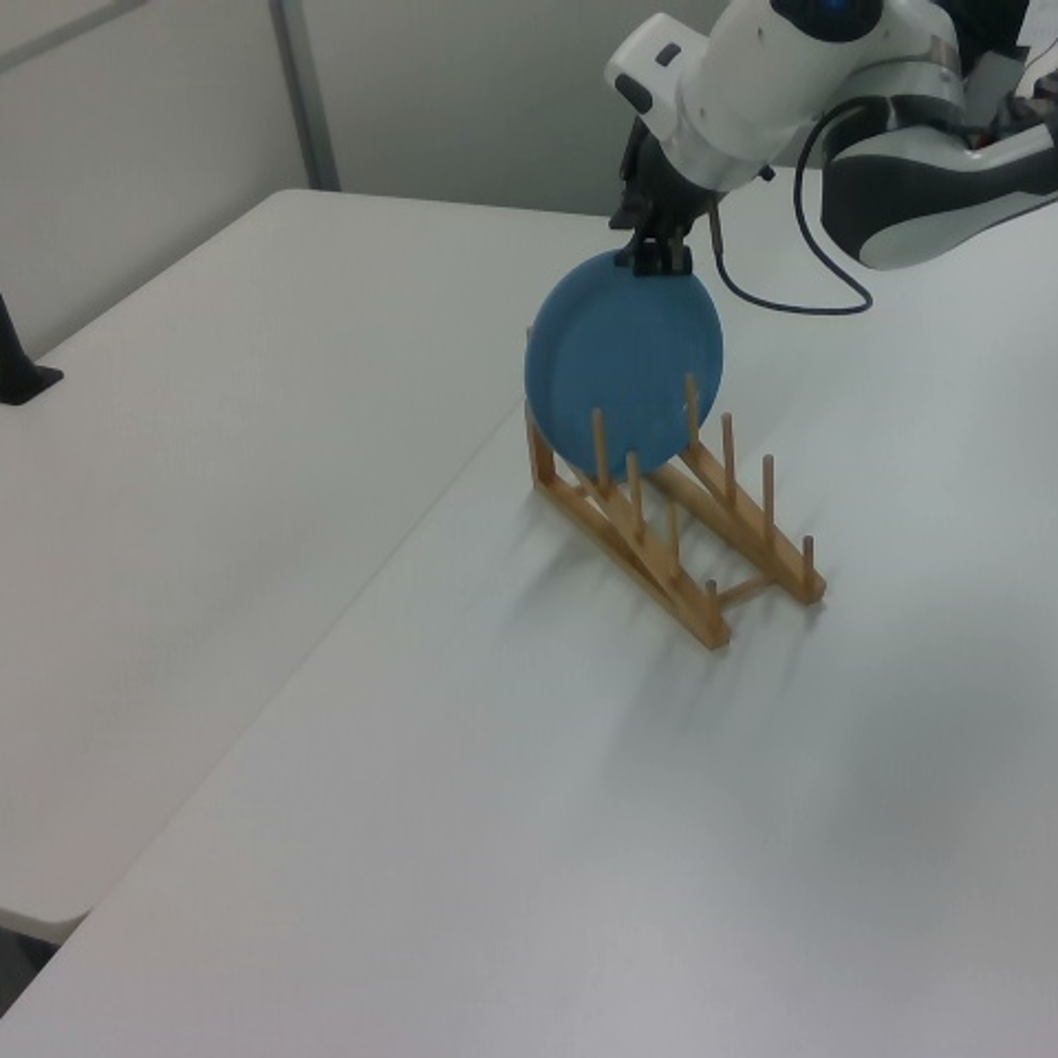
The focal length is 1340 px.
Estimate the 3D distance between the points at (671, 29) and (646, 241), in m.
0.19
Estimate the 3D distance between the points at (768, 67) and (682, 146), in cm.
11.6
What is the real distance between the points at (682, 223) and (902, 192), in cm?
22.8
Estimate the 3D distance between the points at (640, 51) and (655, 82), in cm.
2.8
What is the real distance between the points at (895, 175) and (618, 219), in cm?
33.4
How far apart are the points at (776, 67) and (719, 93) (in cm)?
5.7
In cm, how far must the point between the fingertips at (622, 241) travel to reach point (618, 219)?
2.0
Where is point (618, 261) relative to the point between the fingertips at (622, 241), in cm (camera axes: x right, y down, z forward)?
-0.4, 2.0, -1.4
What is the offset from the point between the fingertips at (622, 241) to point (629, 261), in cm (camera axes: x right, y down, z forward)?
0.6, 2.3, -2.9
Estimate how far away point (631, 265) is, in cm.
112.8
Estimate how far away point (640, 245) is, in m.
1.09
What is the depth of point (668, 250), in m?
1.04
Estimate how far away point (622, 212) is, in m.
1.12
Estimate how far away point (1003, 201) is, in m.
0.86
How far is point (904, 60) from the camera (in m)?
0.87
